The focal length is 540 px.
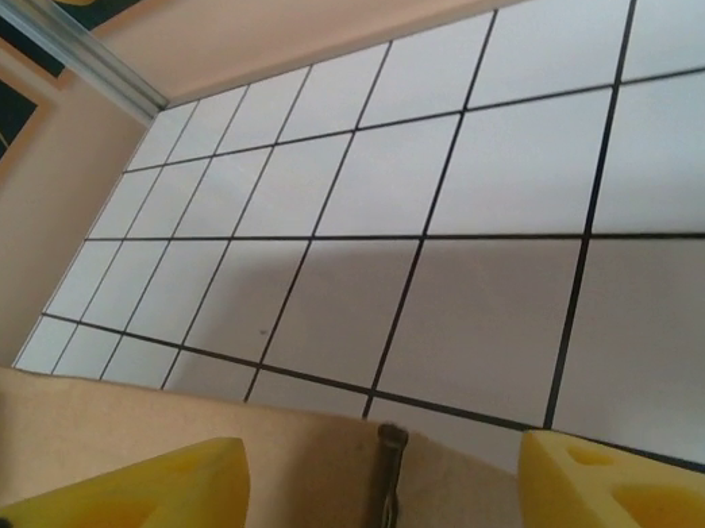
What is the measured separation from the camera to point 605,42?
1.042 feet

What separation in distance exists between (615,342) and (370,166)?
22.2cm

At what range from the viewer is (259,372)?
362mm

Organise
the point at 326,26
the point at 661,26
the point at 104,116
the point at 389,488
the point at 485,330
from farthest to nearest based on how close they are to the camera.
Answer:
the point at 104,116
the point at 326,26
the point at 661,26
the point at 485,330
the point at 389,488

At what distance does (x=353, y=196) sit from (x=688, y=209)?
218 millimetres

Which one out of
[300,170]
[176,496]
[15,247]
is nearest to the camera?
[176,496]

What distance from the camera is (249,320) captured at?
1.298ft

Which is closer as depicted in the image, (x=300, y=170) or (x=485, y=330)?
(x=485, y=330)

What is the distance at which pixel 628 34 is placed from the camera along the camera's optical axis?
31.0 centimetres

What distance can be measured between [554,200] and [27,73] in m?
0.68

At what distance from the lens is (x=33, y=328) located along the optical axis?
24.84 inches

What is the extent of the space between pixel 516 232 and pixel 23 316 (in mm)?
618

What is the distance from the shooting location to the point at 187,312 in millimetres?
451

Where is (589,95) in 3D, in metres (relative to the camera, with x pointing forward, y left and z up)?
(0.306, -0.139, 0.099)

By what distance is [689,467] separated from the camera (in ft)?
0.64

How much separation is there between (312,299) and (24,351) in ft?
1.42

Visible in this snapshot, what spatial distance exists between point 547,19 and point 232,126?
1.099 feet

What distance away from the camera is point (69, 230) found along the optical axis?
702 millimetres

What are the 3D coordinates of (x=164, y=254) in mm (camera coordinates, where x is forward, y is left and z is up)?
(526, 184, 9)

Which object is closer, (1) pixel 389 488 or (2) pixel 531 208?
(1) pixel 389 488

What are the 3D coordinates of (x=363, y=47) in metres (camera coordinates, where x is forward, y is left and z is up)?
(0.488, -0.011, 0.198)

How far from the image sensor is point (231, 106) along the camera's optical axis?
1.964 feet

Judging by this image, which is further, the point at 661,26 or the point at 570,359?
the point at 661,26
